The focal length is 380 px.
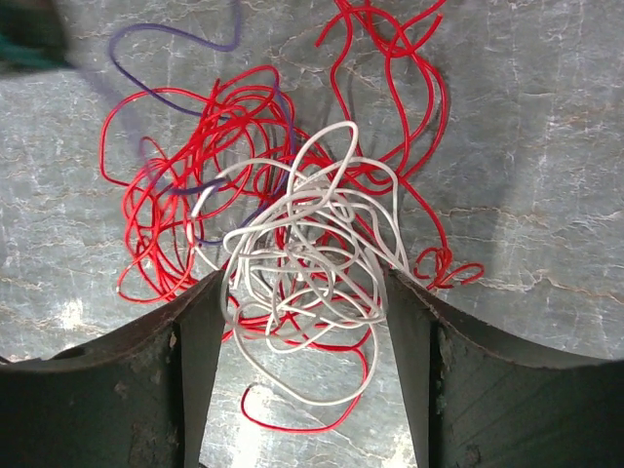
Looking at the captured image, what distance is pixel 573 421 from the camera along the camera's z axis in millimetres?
49

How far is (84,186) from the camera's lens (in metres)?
0.236

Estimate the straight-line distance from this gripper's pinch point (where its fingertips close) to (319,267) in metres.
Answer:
0.033

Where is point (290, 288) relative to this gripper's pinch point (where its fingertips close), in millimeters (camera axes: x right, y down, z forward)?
(-8, 9, 44)

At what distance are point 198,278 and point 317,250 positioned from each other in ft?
0.261

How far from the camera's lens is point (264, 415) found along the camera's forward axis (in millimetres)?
225

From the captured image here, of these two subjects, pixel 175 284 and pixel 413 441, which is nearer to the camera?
pixel 413 441

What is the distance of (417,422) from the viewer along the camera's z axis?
0.354 ft

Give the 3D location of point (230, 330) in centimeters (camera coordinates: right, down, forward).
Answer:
(-4.6, 5.5, 21.8)

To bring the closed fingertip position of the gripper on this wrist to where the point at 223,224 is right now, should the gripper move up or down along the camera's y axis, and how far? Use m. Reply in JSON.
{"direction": "up", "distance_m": 0.024}

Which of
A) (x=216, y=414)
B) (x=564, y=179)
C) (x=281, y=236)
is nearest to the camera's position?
(x=564, y=179)

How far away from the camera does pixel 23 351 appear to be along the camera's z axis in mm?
287

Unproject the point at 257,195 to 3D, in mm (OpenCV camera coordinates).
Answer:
(-27, -20, 199)

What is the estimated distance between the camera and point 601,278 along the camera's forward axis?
156mm

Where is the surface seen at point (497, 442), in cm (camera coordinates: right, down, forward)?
(3.3, 3.6, 6.6)

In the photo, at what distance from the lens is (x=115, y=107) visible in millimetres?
217

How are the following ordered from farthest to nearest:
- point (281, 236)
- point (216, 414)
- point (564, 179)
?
point (216, 414), point (281, 236), point (564, 179)

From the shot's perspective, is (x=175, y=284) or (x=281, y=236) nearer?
(x=281, y=236)

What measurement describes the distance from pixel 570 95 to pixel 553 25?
27 millimetres

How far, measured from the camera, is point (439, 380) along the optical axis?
0.090 meters

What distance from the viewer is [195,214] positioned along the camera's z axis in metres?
0.207

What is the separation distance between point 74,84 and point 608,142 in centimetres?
27.2

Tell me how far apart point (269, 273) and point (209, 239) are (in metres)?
0.044

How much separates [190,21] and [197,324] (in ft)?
0.526

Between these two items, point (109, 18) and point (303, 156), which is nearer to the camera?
point (303, 156)

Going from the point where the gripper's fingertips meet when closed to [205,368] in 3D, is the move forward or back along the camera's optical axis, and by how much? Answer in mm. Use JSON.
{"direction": "back", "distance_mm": 33}

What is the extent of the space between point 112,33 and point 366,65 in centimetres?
14.4
